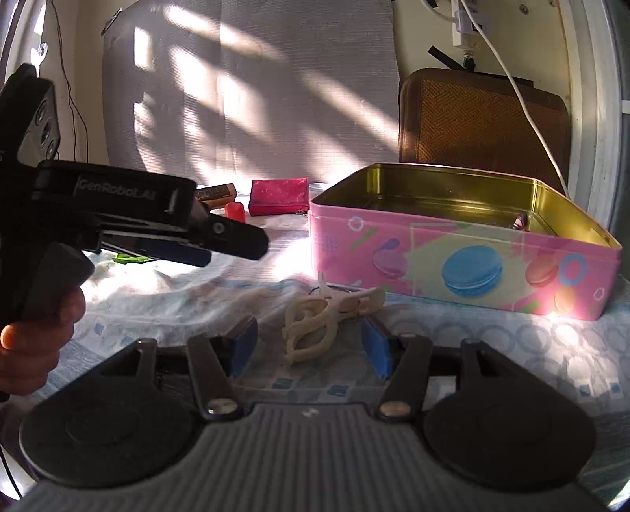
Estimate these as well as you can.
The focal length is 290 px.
**Identify whichever of the spot at (202, 227) and the spot at (462, 96) lies farther from the camera.**
spot at (462, 96)

**Camera-to-spot at (206, 116) range in centimetres?**
55.2

**Which of these is closer to the viewer: the spot at (136, 301) or the spot at (120, 179)?**
spot at (120, 179)

**Quick one: depth of the spot at (513, 373) in centimetres?**
6.1

**For this image, determine the depth of the spot at (282, 464). (in centimetres)**
4.1

